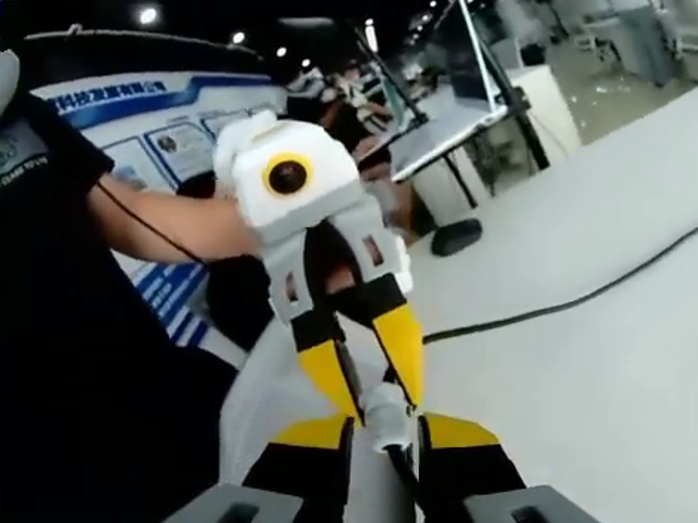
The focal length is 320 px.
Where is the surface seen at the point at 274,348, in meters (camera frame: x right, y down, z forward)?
(-0.086, 0.098, 0.341)

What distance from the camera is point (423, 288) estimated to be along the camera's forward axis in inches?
19.25

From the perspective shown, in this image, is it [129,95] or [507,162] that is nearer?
[129,95]

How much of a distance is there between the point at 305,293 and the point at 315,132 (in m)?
0.089

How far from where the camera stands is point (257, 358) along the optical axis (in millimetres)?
324

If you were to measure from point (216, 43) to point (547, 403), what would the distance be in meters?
3.629

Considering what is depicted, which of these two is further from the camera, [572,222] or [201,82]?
[201,82]

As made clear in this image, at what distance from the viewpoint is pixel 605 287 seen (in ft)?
0.844

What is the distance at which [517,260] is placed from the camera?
1.286 ft

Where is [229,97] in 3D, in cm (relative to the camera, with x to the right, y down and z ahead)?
(-112.1, -149.5, 245.1)

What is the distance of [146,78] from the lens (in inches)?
63.35

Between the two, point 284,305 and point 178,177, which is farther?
point 178,177

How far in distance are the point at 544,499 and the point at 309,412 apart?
0.305m

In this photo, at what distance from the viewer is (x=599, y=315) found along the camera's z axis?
24.1 cm

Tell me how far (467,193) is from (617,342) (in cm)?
143.2

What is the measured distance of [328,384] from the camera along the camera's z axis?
0.484ft

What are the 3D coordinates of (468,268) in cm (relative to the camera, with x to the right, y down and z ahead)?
(18.1, 1.0, 45.4)

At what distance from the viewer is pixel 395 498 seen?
0.824 feet

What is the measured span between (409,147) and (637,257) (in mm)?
559

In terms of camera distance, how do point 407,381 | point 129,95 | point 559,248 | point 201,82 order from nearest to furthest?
point 407,381, point 559,248, point 129,95, point 201,82

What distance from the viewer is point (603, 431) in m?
0.159

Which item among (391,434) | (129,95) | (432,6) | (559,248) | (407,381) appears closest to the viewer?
(391,434)

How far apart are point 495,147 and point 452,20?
2373 mm
